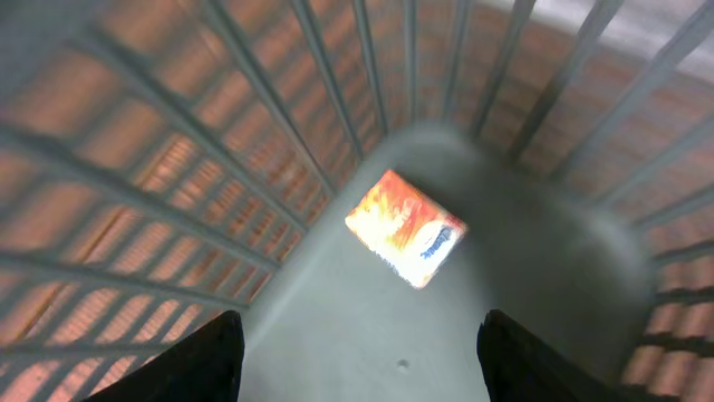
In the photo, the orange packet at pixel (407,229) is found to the right of the gripper.
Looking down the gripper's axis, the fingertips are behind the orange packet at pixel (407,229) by 153 mm.
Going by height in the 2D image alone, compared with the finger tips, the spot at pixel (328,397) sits lower.
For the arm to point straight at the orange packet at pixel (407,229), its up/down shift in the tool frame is 59 mm down.
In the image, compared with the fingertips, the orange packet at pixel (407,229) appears higher.
